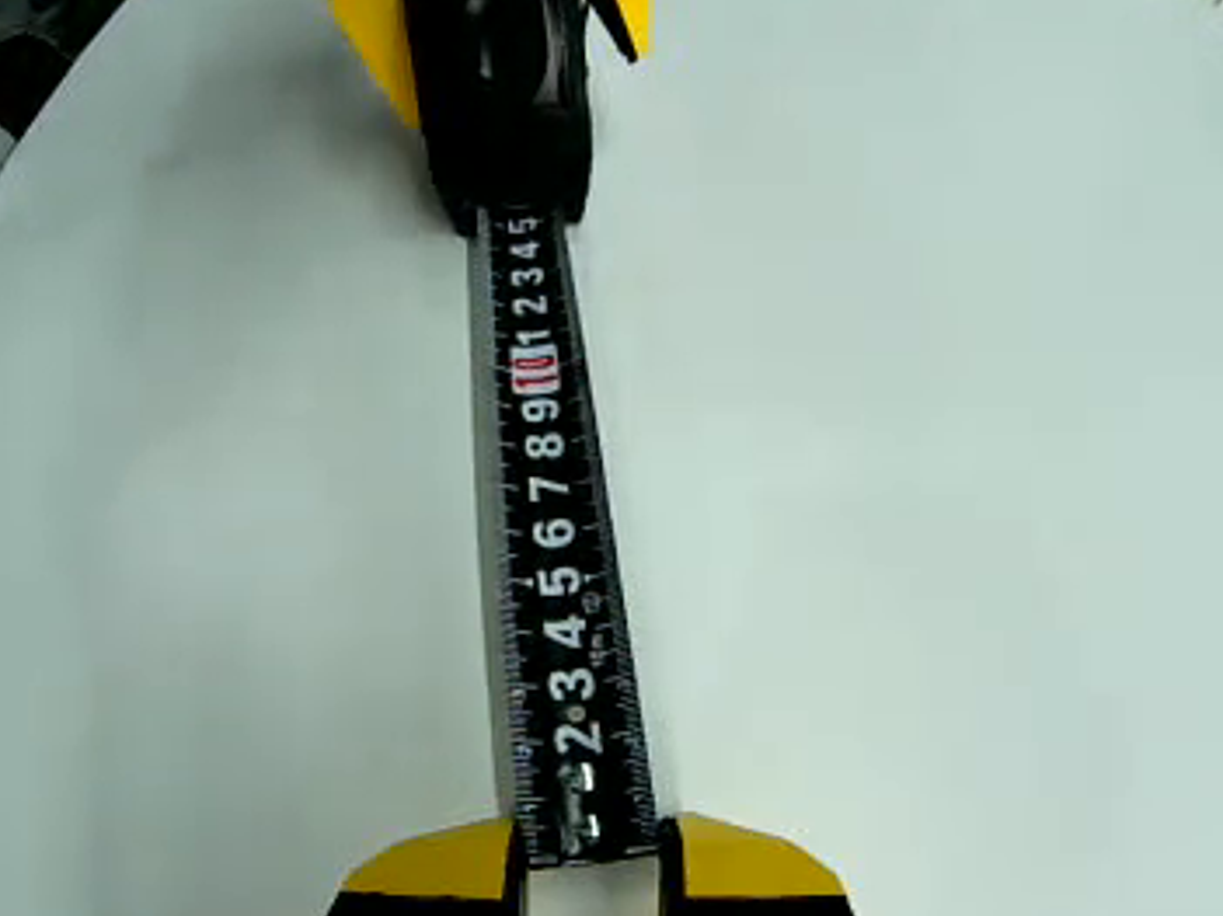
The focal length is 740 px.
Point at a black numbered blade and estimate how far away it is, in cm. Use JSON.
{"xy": [566, 642], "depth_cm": 13.1}
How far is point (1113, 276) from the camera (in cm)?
20.4
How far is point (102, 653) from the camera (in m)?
0.140
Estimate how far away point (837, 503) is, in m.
0.162
